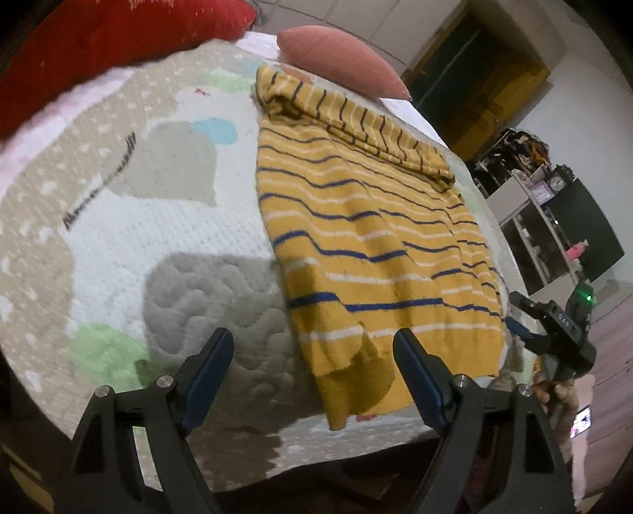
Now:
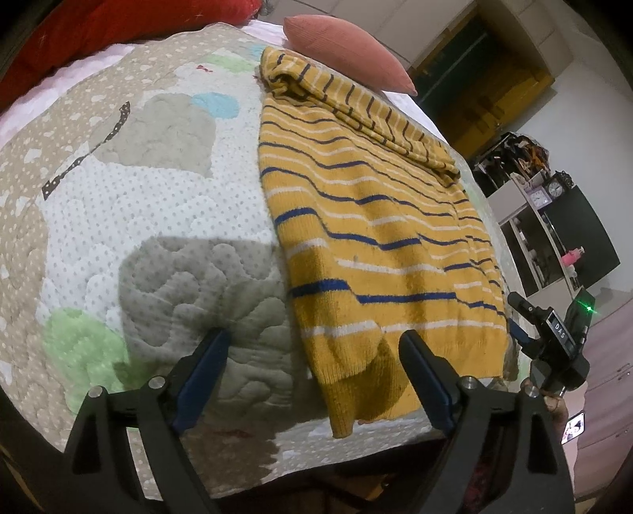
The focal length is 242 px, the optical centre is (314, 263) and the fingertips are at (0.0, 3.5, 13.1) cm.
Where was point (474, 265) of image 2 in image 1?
[466, 270]
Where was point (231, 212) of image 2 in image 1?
[234, 237]
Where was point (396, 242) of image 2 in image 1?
[384, 255]
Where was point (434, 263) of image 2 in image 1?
[422, 272]
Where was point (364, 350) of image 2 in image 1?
[353, 352]
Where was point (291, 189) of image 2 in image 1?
[286, 214]
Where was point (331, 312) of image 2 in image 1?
[323, 320]
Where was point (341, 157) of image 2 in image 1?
[333, 175]
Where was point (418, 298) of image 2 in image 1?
[405, 304]
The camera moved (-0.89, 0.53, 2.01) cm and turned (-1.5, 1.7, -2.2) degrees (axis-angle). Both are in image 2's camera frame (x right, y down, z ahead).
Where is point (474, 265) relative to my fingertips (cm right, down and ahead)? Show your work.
In image 1: (466, 270)
Lens distortion: too large to triangulate
Depth ≈ 21.4 cm
Right of the camera ≈ 16.8 cm
Down from the camera ≈ 0.3 cm
From the fingertips = (right, down, depth) − fingertips = (16.8, 0.3, 21.4) − (0.0, 3.5, 13.1) = (16.8, -3.2, 8.3) cm
Would closing now pinch that exact spot? no
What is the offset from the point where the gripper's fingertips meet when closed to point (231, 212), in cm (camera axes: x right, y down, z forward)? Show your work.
In image 1: (234, 237)
Lens distortion: small
Without the rotation = (234, 237) rotated by (1.5, -1.7, 2.2) degrees = (227, 227)
Parallax in y = 227 − 212 = 15 px
Pixels from centre = 227 − 263 = -36 px
Depth = (focal length × move down − pixels from centre × move ahead) / parallax = (242 × 0.53 − (-36) × 2.01) / 15 = (128.26 − (-72.36)) / 15 = 200.62 / 15 = 13.4 cm
Right of the camera ≈ -4.9 cm
Down from the camera ≈ -2.9 cm
From the fingertips = (right, down, depth) − fingertips = (-4.9, -2.9, 13.4) − (0.0, 3.5, 13.1) = (-4.9, -6.4, 0.3) cm
Would closing now pinch that exact spot? no
